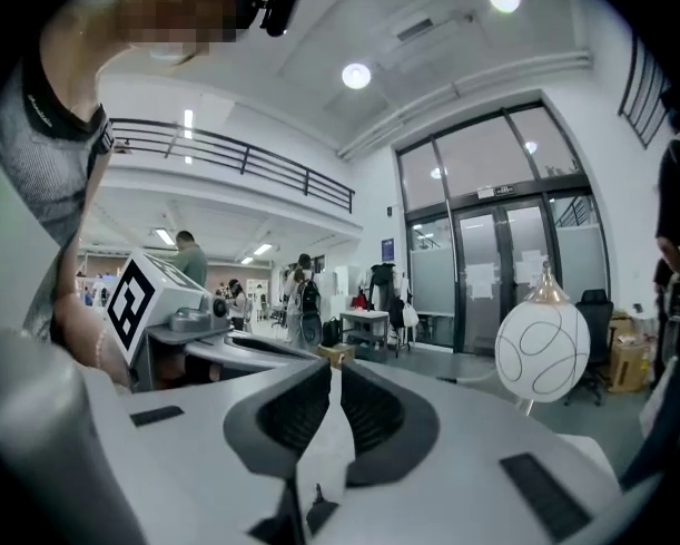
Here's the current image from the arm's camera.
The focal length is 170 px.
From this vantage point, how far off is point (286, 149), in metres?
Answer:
Close to 2.966 metres.
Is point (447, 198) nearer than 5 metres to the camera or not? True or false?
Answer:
true
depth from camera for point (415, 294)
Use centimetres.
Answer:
Approximately 311.7 centimetres.
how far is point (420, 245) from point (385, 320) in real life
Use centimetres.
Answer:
Close to 172.7 centimetres.
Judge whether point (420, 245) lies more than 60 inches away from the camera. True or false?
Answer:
true
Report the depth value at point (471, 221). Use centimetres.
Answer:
239.3 centimetres or so.
